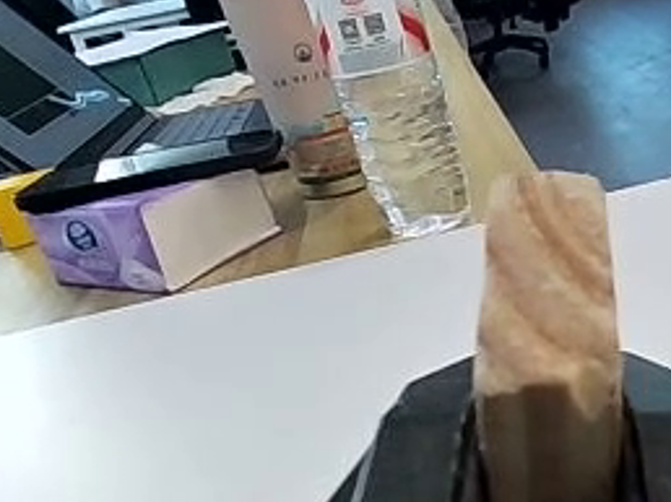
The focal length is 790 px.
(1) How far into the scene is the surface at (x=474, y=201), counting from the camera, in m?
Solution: 0.511 m
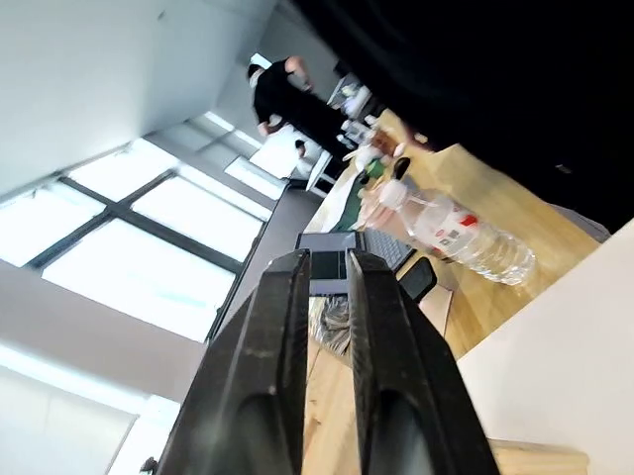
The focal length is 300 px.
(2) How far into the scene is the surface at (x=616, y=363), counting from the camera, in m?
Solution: 0.266 m
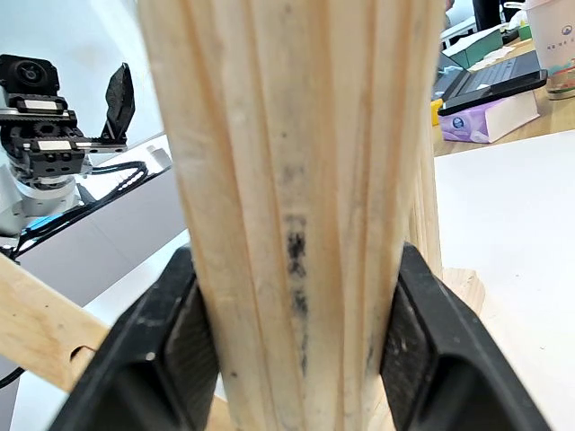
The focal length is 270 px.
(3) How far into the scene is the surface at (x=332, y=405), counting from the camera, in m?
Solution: 0.073 m
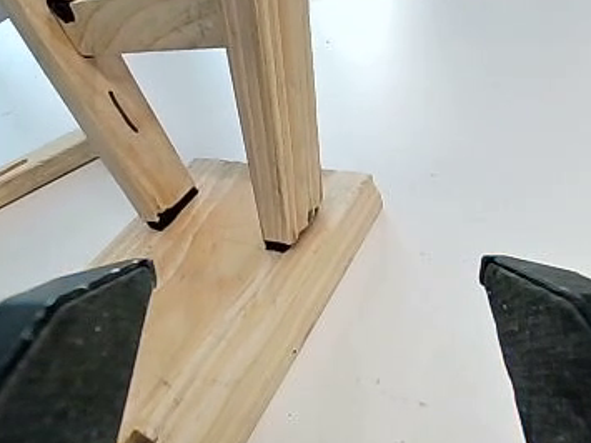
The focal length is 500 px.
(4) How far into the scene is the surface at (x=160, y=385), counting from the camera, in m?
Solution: 0.201 m
